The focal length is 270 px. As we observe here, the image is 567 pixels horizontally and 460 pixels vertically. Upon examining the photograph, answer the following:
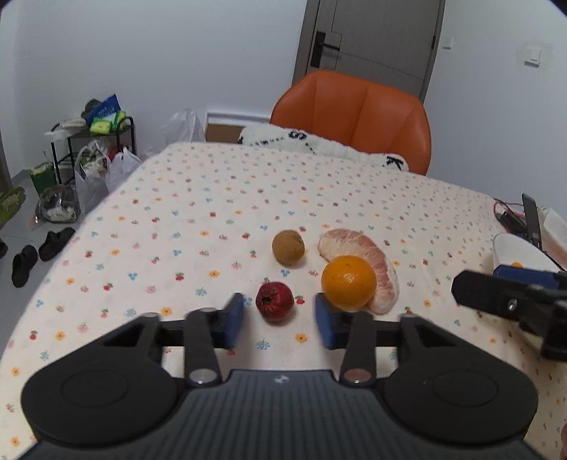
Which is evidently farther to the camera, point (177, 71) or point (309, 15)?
point (177, 71)

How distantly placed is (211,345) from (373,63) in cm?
174.8

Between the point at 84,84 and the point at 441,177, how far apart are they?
2.387 metres

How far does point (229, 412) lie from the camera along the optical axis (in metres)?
0.047

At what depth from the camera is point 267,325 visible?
16.4cm

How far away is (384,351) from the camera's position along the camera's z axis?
157mm

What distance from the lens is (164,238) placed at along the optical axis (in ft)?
0.697

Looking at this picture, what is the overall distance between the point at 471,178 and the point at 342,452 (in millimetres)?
1428

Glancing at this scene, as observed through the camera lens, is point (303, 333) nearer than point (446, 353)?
No

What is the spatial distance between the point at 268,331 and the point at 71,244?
7.50 inches

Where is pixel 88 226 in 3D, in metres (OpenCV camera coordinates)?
(-0.186, -0.010, 0.204)

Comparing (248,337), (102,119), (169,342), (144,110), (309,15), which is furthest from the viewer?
(144,110)

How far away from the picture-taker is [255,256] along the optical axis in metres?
0.214

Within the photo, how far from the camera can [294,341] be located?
157mm

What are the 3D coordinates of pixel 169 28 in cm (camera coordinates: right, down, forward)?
(-67.0, -124.3, 109.4)

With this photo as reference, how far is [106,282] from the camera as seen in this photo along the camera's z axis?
163 mm

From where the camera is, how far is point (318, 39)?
1207 mm

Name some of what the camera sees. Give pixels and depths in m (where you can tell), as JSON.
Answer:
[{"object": "white plate", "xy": [510, 247]}, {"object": "peeled pomelo segment", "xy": [368, 255]}, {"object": "brown kiwi", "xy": [288, 246], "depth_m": 0.202}, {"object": "small red fruit", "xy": [274, 301], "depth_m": 0.158}, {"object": "orange", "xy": [349, 283], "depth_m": 0.167}, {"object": "counter", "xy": [212, 197], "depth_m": 0.276}]
